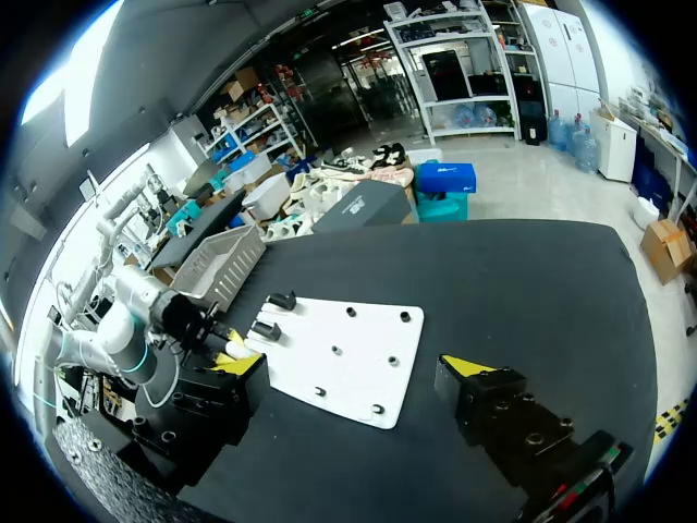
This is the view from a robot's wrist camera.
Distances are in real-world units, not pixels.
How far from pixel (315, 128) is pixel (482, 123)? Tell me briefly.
My estimate is 2.73 metres.
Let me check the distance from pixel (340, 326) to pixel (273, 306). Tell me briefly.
I'd say 0.16 metres.
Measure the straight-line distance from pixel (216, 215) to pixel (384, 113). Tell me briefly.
Estimated: 3.54 metres.
